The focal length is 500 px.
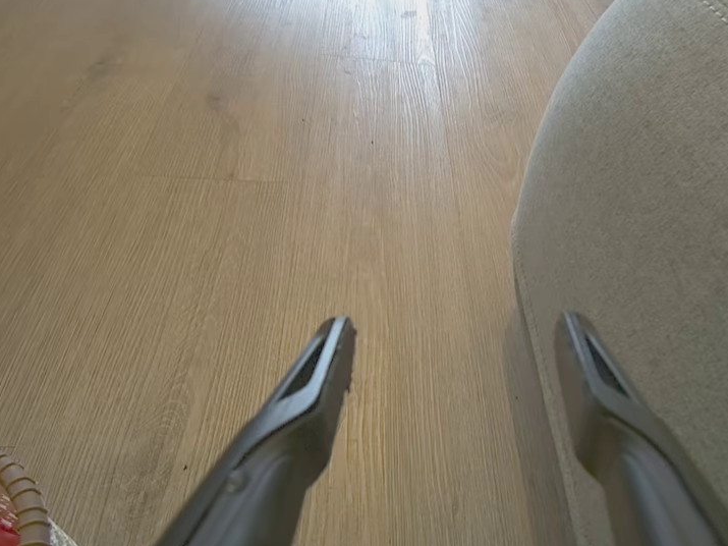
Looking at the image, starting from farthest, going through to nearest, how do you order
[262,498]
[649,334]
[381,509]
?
[381,509]
[649,334]
[262,498]

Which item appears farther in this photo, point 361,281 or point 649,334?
point 361,281

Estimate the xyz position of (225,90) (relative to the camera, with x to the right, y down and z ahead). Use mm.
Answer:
(-187, -250, 719)

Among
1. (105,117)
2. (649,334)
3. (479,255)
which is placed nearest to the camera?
(649,334)

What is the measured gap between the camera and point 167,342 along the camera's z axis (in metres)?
0.47

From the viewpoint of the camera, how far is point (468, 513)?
37.7 centimetres

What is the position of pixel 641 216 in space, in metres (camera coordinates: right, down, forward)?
(0.119, -0.024, 0.203)

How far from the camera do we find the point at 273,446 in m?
0.08

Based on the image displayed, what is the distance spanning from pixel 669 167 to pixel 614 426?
0.508ft

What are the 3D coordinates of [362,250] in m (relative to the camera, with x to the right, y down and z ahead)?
(0.000, -0.024, 0.541)

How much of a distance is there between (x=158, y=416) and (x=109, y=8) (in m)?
0.73

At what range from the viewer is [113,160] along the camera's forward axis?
2.048ft

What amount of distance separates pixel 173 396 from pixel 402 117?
1.470 ft

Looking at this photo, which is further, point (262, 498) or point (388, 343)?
point (388, 343)

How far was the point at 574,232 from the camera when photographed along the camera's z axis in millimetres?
263

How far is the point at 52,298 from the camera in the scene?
503mm

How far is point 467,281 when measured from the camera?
1.685 ft

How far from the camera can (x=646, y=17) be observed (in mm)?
221

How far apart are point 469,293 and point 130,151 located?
431 mm

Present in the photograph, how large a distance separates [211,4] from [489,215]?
635mm

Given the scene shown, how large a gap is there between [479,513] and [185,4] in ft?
2.91

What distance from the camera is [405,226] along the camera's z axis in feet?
1.84

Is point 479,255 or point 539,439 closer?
point 539,439
